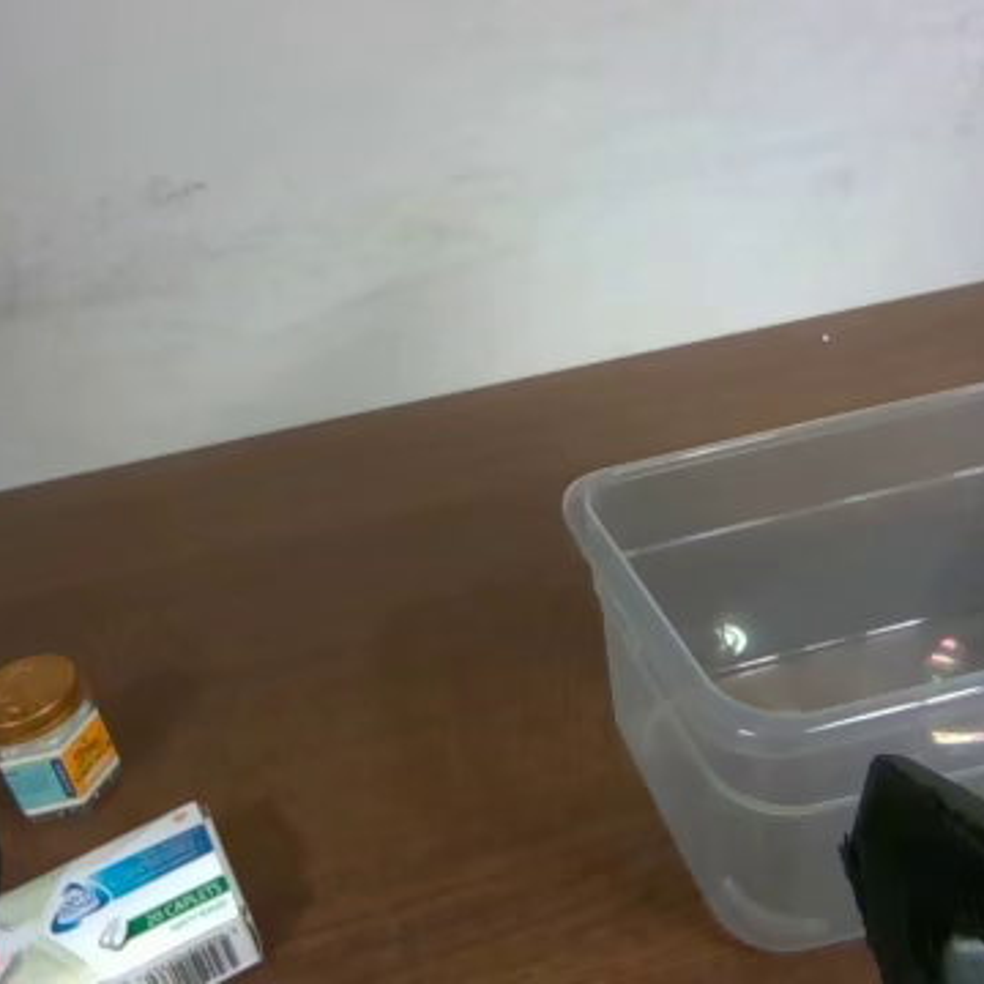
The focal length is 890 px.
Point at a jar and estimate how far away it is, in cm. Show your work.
Pixel: (36, 720)
Endpoints: (8, 664), (80, 808)
Size in pixels = sqrt((80 - 8)^2 + (808 - 664)^2) = 161 px
True size ≈ 6.0 cm
Distance = focal length * true size / size in pixels = 890 * 6.0 / 161 = 33.2 cm
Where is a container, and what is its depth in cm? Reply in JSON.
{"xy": [851, 561], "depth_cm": 33.5}
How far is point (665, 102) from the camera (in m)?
0.569
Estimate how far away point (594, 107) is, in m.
0.562
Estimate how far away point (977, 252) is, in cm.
66.1
